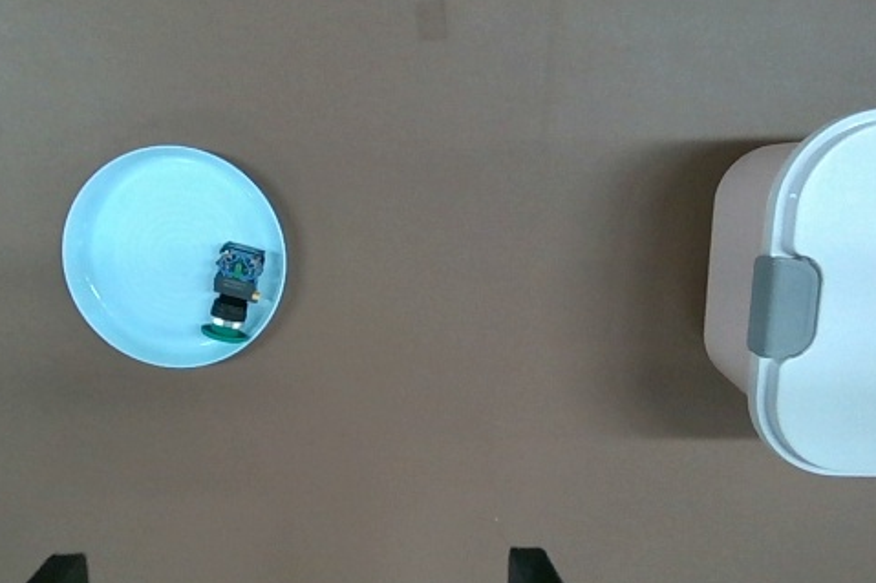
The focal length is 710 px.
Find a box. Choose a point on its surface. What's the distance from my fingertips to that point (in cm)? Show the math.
Where the fingertips would meet: at (303, 562), depth ≈ 16.4 cm
Box: at (854, 313), depth ≈ 44.1 cm
Ahead = object depth - fingertip depth = 44.1 - 16.4 = 27.7 cm
Right of the fingertips ≈ 32.9 cm
Down from the fingertips ≈ -5.1 cm
Total distance = √(ahead² + right² + down²) = √(27.7² + 32.9² + (-5.1)²) = 43.3 cm
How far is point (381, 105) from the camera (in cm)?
56.5
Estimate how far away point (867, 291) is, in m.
0.439
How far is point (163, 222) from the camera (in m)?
0.587
